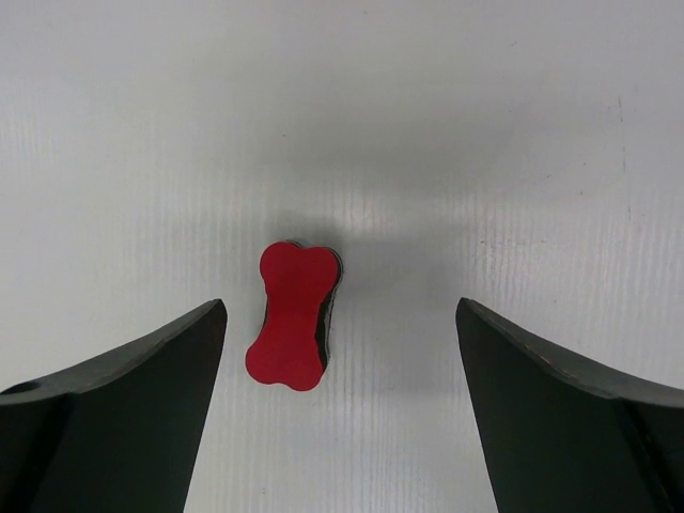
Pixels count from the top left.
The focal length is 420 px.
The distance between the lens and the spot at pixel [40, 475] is 2.5 in.
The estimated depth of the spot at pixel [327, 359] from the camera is 8.5 in.
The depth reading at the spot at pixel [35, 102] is 9.1 in.
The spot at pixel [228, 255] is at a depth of 8.8 in.
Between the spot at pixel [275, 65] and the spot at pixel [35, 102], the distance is 5.5 in.
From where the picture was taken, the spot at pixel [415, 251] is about 8.3 in away.
